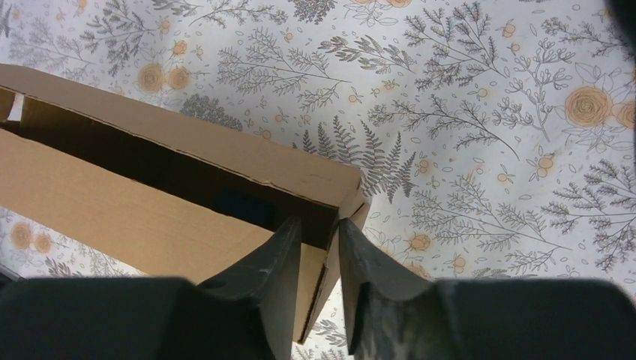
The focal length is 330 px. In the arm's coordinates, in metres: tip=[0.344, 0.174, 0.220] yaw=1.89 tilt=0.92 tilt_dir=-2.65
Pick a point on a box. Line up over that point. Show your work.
Box: pixel (146, 202)
Where the gripper would land: (365, 204)
Offset right in the picture ≈ -0.115 m
Offset up in the picture ≈ 0.010 m
Picture right, in the arm's axes = (cos(yaw), sin(yaw)) = (cos(1.89), sin(1.89)) = (-0.314, 0.949)
Picture up, in the arm's axes = (-sin(yaw), cos(yaw)) = (-0.949, -0.314)
Move = offset right · picture right + offset up · picture up = -0.115 · (-0.314, 0.949) + 0.010 · (-0.949, -0.314) = (0.027, -0.112) m
Goal = tip + move = (0.344, 0.174) + (0.027, -0.112) = (0.371, 0.062) m
Distance to move = √(0.027² + (-0.112)²) = 0.115 m
Lined up before the move (within 0.02 m)? 0.115 ≥ 0.02, so no
